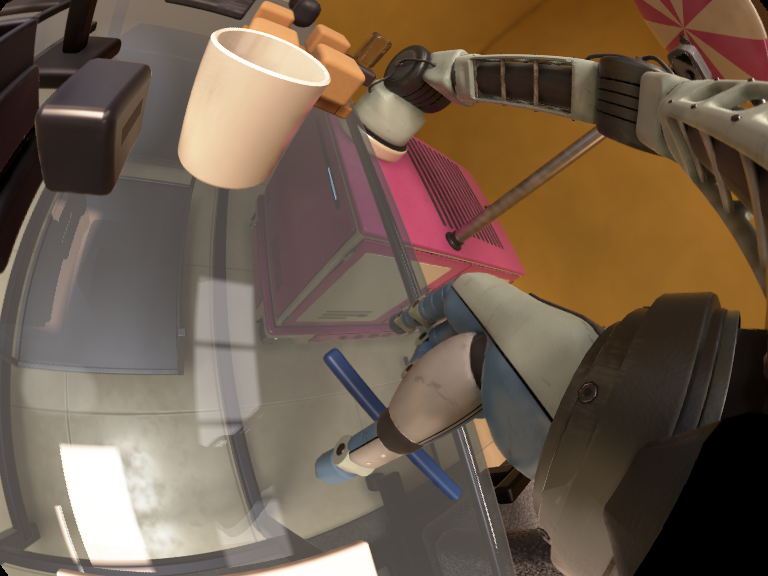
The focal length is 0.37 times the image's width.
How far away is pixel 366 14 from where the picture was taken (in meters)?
1.393

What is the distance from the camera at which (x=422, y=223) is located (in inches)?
23.23

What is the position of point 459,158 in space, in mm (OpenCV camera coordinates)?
(595, -1021, 2038)

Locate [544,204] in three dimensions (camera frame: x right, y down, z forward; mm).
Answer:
(1005, -523, 1540)

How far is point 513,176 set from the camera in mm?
1700

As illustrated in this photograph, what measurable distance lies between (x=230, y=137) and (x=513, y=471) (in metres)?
0.661

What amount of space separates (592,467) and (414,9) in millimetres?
2534

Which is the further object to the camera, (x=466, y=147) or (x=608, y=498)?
(x=466, y=147)

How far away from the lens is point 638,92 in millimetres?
160

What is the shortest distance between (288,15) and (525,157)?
1.806 metres

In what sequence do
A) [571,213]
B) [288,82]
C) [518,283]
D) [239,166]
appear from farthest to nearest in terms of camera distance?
[518,283], [571,213], [239,166], [288,82]

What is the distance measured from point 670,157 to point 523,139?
1890 millimetres

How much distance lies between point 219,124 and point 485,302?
16.2 centimetres

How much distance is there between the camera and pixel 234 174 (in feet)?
0.517

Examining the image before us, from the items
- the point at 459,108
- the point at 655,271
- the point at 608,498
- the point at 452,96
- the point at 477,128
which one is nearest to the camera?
the point at 608,498

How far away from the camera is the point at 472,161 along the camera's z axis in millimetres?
1948

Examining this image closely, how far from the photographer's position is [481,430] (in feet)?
4.372

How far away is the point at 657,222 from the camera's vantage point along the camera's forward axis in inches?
39.56

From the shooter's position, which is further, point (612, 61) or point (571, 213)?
point (571, 213)

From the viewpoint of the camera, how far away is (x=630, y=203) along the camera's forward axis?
3.687 ft

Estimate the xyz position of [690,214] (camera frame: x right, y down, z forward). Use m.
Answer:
(1.626, -0.390, 0.841)
